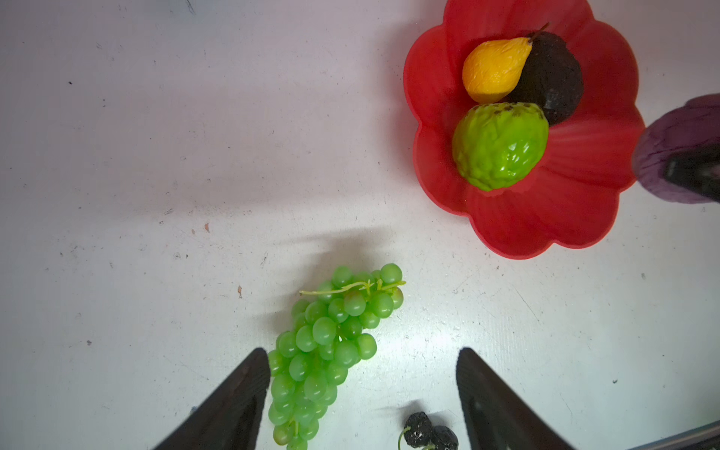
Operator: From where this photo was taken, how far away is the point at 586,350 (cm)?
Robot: 29.2
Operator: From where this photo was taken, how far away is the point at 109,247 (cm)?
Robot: 22.3
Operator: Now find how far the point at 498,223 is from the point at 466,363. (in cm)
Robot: 19.8
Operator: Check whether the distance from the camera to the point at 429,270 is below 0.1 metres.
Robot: Nope
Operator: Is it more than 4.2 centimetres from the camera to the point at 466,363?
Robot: Yep
